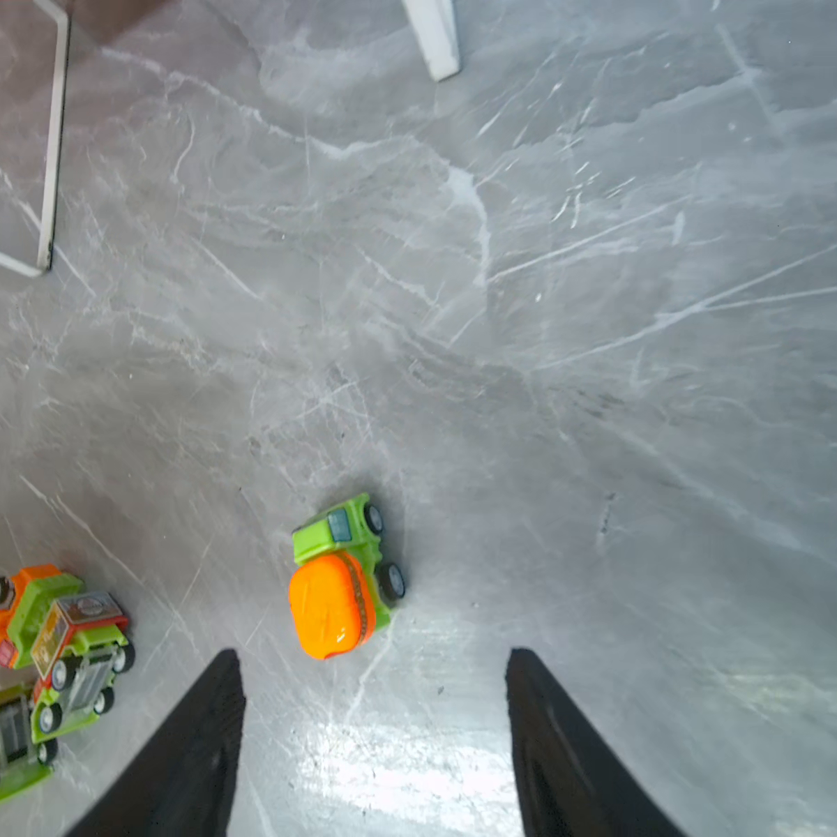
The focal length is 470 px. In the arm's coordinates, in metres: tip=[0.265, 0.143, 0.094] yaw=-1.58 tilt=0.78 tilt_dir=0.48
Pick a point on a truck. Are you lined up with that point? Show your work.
Truck: at (342, 579)
Going straight down, the gripper lands at: (476, 606)
Error right in the picture ≈ -0.036 m
Error up in the picture ≈ 0.011 m
Picture right, in the arm's axes = (cos(yaw), sin(yaw)) = (cos(-1.58), sin(-1.58)) = (-0.009, -1.000)
Picture up, in the arm's axes = (-sin(yaw), cos(yaw)) = (1.000, -0.009)
Move = error right · picture right + error up · picture up = -0.036 · (-0.009, -1.000) + 0.011 · (1.000, -0.009) = (0.011, 0.036) m
Target = tip + move = (0.265, 0.143) + (0.011, 0.036) = (0.276, 0.179) m
Length of the move = √(0.011² + 0.036²) = 0.038 m
Lined up (within 0.02 m)? 0.038 ≥ 0.02, so no
